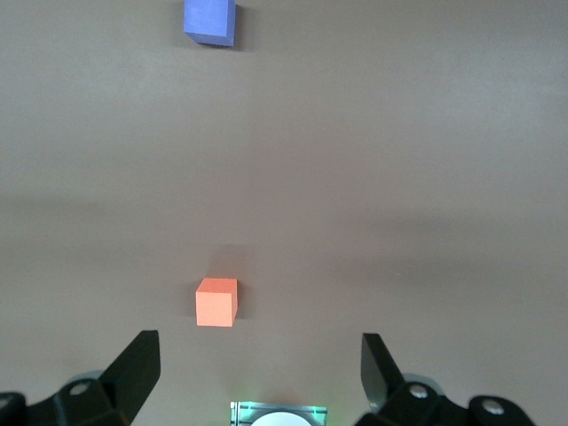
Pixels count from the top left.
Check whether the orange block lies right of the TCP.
No
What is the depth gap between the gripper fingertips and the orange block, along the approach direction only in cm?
About 40.0 centimeters
